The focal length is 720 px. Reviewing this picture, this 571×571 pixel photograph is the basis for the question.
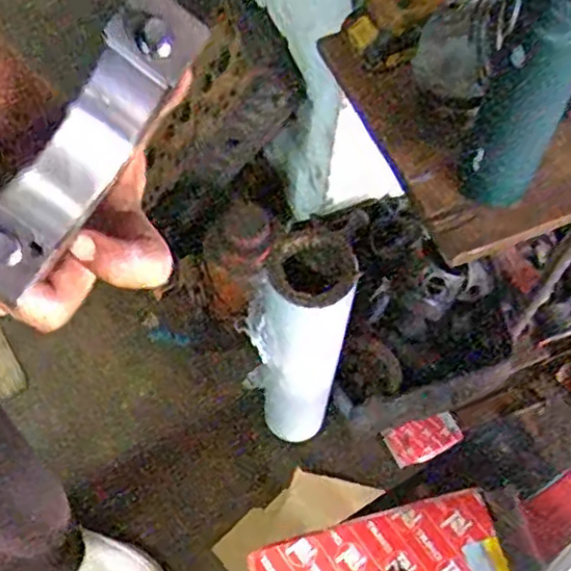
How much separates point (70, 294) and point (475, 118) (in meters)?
0.590

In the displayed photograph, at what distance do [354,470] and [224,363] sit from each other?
300mm

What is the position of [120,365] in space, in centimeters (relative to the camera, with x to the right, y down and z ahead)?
(-30.8, 15.0, 132.0)

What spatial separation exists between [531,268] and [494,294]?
0.078 m

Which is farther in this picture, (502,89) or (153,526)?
(153,526)

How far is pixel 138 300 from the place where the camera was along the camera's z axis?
1.326 metres

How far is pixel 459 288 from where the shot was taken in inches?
45.16

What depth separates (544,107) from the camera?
0.691 m

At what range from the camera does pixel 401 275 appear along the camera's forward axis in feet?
3.871

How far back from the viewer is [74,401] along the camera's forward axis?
4.282ft

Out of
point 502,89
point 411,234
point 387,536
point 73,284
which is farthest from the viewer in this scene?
point 411,234

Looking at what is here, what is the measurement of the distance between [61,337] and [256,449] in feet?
1.382

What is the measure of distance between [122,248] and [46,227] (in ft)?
0.137

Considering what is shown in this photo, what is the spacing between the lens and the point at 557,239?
3.879 ft

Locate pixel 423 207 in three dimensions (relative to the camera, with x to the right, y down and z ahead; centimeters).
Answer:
(14.7, -8.2, 79.1)

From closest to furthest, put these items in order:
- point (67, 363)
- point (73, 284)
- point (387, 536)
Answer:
point (73, 284) < point (387, 536) < point (67, 363)

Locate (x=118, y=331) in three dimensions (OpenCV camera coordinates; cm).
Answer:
(-31.4, 8.6, 133.4)

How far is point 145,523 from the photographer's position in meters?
1.233

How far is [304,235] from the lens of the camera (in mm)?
836

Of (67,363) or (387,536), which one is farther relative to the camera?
(67,363)

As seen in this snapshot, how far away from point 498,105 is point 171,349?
2.471ft

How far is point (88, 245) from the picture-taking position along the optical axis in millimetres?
286

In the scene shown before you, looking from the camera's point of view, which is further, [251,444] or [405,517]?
[251,444]
